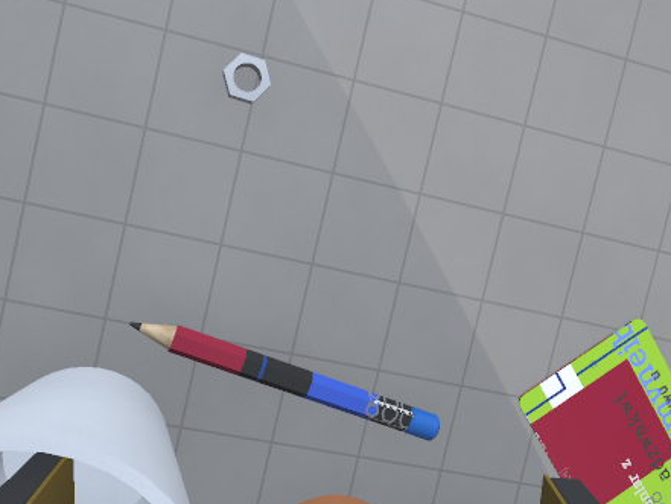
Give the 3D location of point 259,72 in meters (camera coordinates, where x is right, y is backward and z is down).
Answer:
(-0.023, -0.205, -0.055)

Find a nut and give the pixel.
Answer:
(253, 64)

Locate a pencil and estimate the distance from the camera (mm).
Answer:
[292,379], 212 mm

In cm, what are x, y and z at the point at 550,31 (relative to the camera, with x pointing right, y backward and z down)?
(7.1, -22.9, -7.3)

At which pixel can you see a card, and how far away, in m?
[632, 440], 0.249 m

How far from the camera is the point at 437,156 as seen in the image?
0.225 m

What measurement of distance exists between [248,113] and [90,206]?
5.6cm

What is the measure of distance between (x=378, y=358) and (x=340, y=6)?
114mm

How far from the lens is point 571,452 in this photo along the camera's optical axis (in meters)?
0.244

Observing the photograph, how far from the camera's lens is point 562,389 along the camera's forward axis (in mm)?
241

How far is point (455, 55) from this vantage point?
223mm

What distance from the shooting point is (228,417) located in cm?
21.7

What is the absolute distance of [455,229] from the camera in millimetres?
228

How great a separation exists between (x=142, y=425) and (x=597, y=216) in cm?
16.7

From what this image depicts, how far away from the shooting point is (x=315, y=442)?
22.5 centimetres

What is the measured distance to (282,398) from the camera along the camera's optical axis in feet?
0.724
